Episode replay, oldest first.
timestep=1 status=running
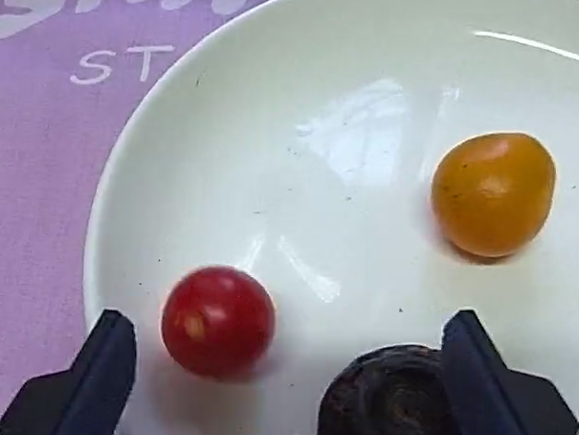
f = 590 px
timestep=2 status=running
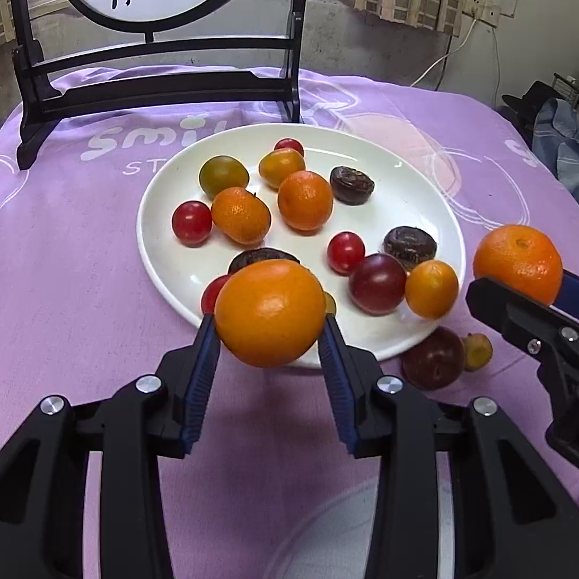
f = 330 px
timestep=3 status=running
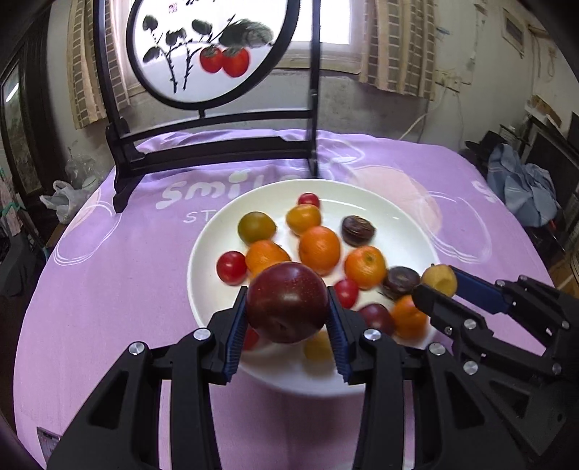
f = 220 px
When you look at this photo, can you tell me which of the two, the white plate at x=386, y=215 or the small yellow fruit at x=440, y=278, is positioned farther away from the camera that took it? white plate
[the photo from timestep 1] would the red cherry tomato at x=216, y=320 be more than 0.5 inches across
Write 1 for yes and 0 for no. 1
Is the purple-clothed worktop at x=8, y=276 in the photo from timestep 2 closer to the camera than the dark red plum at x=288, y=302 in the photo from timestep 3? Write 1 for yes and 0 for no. 0
